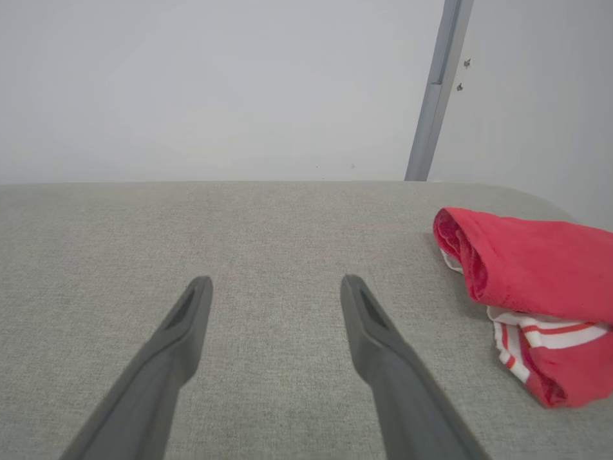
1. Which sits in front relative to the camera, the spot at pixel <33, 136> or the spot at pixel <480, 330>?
spot at pixel <480, 330>
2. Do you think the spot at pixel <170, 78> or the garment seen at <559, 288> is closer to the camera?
garment seen at <559, 288>
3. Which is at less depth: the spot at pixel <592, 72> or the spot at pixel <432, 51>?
spot at pixel <432, 51>
